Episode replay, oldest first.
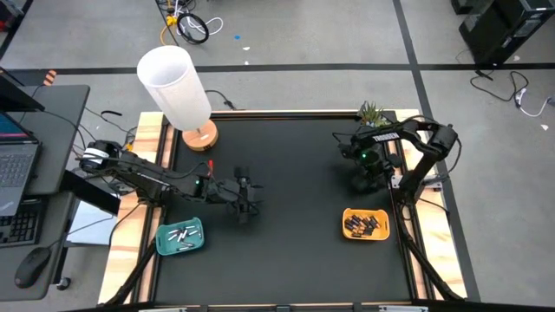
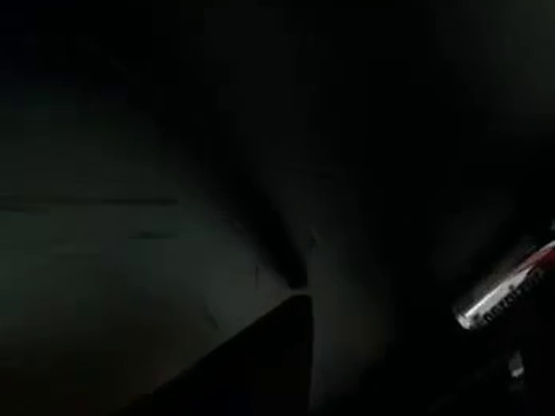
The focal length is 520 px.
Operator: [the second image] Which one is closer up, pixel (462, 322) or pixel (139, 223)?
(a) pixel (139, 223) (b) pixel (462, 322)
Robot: a
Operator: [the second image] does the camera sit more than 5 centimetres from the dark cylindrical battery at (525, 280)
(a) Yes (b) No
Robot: a
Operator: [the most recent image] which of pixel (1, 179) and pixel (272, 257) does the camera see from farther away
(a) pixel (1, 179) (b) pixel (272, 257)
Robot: b
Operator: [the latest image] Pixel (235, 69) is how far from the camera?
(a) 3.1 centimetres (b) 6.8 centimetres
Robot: b
